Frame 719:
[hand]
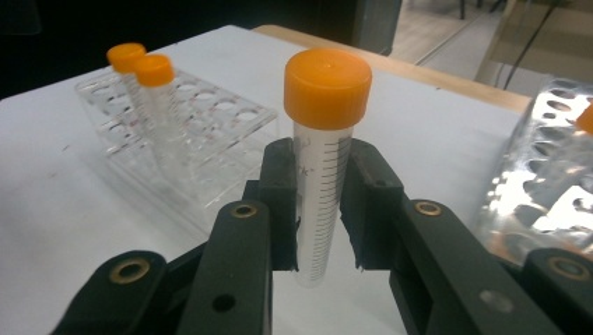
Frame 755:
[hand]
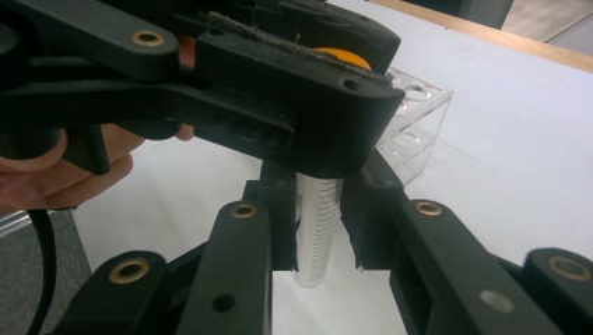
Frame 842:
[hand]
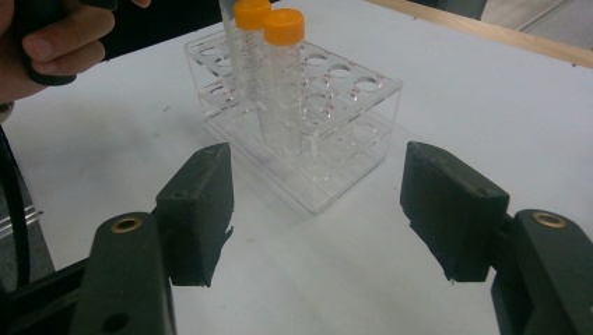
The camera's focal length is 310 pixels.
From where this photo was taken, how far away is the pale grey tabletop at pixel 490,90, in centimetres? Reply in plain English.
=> 30.9 centimeters from the camera.
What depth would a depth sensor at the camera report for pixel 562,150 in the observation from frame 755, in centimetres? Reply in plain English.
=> The camera is 25.4 centimeters from pixel 562,150 in the observation from frame 755.
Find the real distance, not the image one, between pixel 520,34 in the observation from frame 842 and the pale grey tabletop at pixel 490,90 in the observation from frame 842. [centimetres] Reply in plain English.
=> Roughly 20.6 centimeters.
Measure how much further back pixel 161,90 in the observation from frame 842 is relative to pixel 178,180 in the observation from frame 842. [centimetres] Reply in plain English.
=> It's 25.7 centimeters deeper.
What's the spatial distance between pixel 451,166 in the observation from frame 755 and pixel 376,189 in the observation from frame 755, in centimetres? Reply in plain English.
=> Just about 19.5 centimeters.
